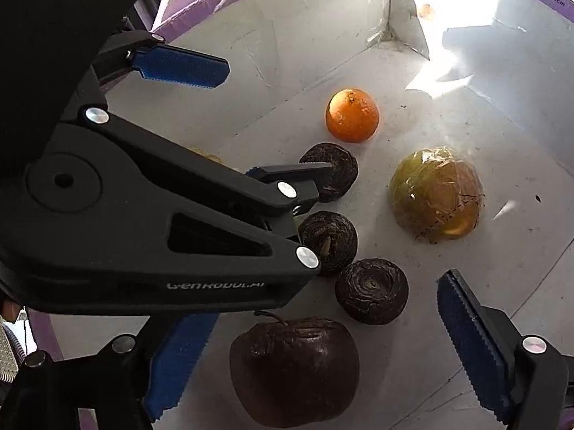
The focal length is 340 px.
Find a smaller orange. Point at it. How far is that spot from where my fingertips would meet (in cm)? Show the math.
Where the fingertips would meet: pixel (332, 283), depth: about 12.9 cm
Smaller orange: pixel (350, 113), depth: about 23.1 cm
Ahead = object depth - fingertip depth = 23.1 - 12.9 = 10.2 cm
Right of the fingertips: about 1.3 cm
Down from the fingertips: about -9.0 cm
Straight-line distance = sqrt(ahead^2 + right^2 + down^2) = sqrt(10.2^2 + 1.3^2 + (-9.0)^2) = 13.7 cm
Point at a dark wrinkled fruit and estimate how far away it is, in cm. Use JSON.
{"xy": [293, 371], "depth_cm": 13.6}
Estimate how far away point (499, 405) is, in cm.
6.2
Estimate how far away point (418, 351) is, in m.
0.18
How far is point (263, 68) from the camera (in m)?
0.24
